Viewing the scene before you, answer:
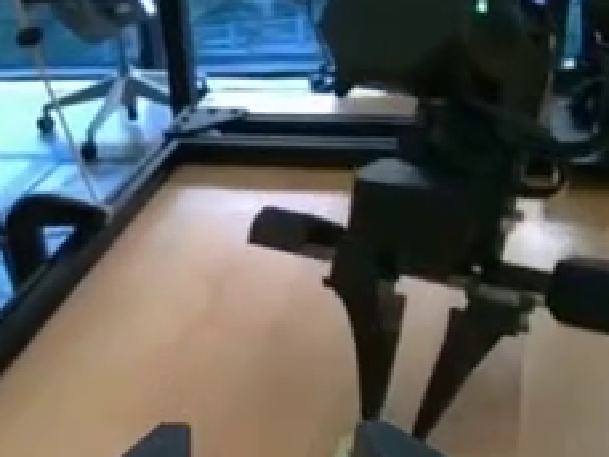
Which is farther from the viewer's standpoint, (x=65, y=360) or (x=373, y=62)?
(x=65, y=360)

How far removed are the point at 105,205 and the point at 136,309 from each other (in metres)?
0.096

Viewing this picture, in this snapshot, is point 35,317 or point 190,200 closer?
point 35,317

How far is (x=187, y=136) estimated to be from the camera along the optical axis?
70.1 centimetres

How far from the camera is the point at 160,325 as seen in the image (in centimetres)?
53.3

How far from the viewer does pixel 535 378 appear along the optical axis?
0.466 meters

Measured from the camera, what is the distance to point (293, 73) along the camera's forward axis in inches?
111.28

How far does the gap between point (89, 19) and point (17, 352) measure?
1716 millimetres

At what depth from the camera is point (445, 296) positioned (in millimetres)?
528

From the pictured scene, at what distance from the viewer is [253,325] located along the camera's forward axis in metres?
0.527

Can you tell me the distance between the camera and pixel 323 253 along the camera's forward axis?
43.4 centimetres

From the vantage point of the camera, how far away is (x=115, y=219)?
1.973 feet

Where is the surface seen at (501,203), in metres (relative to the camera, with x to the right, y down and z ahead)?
(0.085, -0.010, 0.396)

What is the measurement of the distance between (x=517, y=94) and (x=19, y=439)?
301 millimetres

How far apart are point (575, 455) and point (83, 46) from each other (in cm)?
240.6

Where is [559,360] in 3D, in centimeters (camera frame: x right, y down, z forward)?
(13.5, 7.2, 47.9)

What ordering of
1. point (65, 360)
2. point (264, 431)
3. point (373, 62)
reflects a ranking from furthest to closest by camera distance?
point (65, 360), point (264, 431), point (373, 62)

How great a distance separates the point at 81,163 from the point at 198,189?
1.613 meters

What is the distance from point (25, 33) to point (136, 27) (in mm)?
810

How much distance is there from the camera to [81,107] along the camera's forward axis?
252.7 centimetres

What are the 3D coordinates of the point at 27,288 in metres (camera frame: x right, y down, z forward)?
(-0.175, 0.037, 0.525)

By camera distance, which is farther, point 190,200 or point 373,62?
point 190,200

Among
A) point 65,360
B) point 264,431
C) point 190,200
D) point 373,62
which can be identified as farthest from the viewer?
point 190,200
